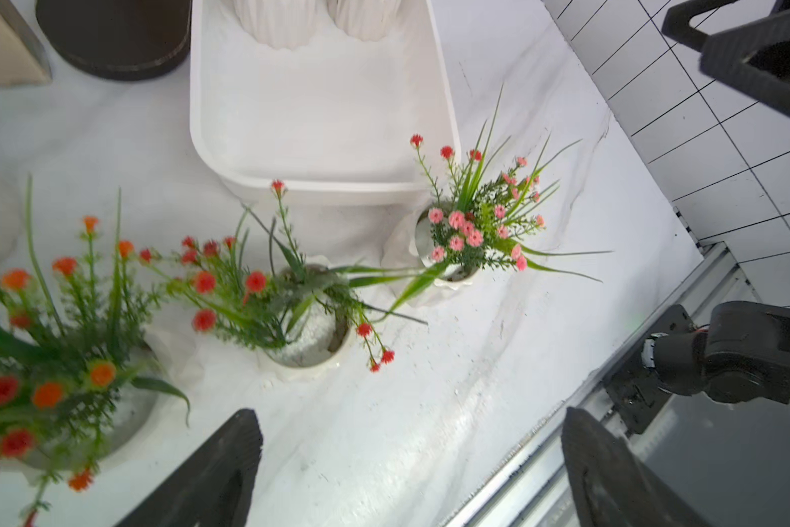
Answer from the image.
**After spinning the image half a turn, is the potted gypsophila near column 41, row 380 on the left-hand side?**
no

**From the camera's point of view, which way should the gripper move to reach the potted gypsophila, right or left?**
left

